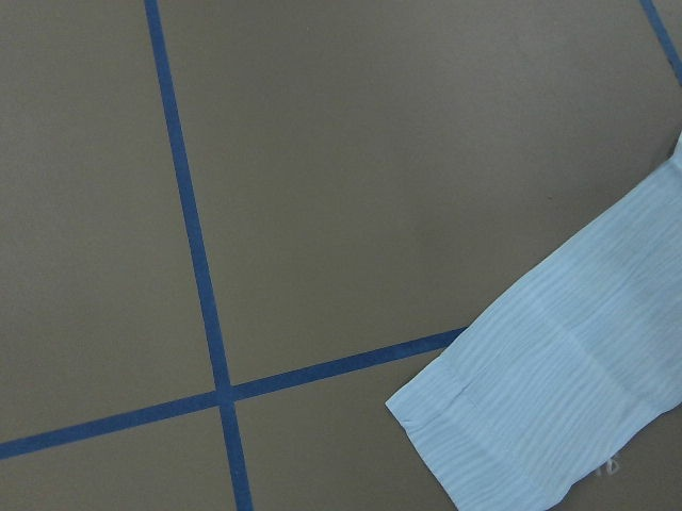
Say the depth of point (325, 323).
336 millimeters
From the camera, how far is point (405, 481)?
314 millimeters
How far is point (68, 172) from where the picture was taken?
353 millimeters
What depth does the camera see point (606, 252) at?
355 millimeters
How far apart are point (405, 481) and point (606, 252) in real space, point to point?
213 millimeters
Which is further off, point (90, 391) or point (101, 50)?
point (101, 50)
